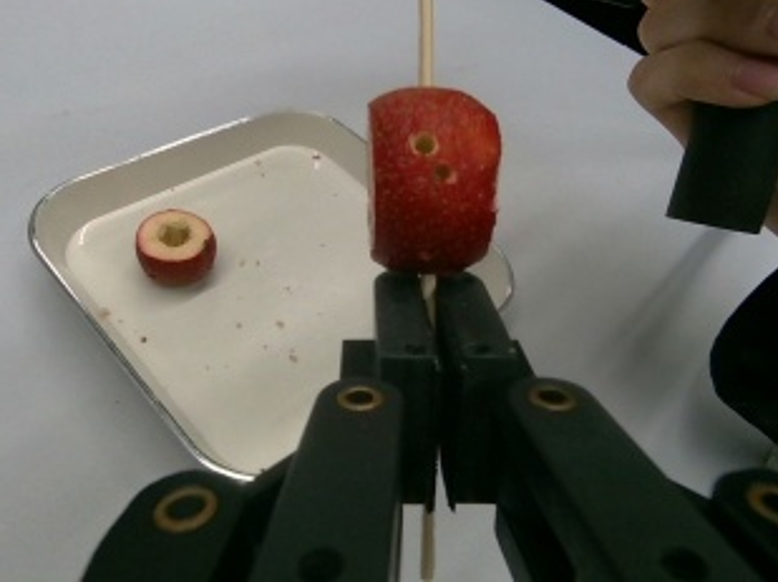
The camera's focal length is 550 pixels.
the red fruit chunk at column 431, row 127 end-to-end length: 31 mm
